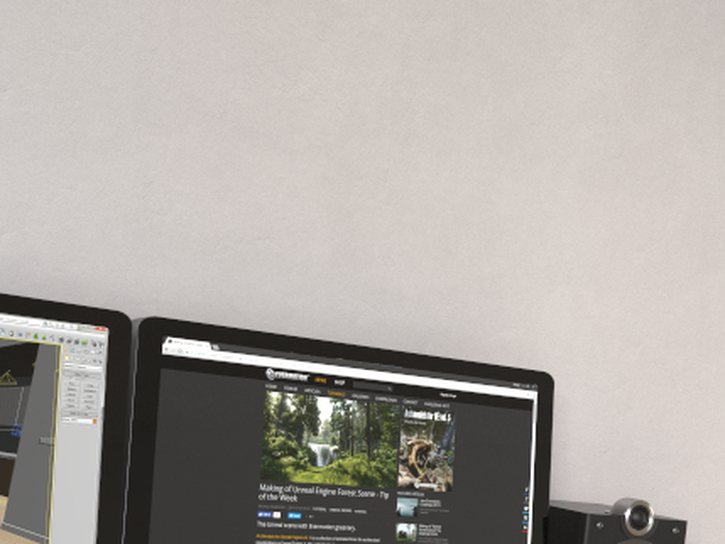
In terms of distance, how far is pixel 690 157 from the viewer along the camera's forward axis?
9.12ft

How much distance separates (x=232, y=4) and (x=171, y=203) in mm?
291

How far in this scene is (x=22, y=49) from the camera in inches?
74.6

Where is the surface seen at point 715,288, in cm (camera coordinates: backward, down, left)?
(-284, 3, -68)

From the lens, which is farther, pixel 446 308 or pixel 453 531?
pixel 446 308

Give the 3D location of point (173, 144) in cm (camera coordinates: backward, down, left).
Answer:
(-204, -17, 25)

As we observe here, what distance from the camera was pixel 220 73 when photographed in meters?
2.09

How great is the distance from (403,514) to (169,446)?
1.26ft

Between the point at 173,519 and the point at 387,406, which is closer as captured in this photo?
the point at 173,519

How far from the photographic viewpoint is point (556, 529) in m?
2.31

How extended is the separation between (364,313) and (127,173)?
448 millimetres

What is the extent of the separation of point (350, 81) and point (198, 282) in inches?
15.6

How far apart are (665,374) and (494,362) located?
46 centimetres

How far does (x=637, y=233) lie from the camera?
2683 mm

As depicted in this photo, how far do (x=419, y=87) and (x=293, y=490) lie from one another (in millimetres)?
686

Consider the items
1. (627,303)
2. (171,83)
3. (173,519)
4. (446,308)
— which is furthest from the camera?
(627,303)

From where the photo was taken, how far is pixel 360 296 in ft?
7.40

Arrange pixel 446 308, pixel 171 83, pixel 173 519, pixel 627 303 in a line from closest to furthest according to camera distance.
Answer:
pixel 173 519 < pixel 171 83 < pixel 446 308 < pixel 627 303

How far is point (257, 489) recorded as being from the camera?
1.97m

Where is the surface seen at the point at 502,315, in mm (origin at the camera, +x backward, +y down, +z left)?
(-2457, 71, -231)

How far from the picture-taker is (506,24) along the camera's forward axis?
2.45m

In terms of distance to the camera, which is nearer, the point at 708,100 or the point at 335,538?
the point at 335,538

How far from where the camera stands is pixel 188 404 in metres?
1.92
